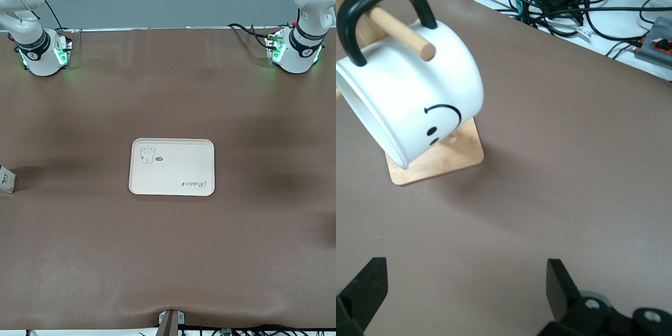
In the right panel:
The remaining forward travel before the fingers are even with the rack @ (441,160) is 0.30 metres.
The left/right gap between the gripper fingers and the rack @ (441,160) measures 0.06 metres to the left.
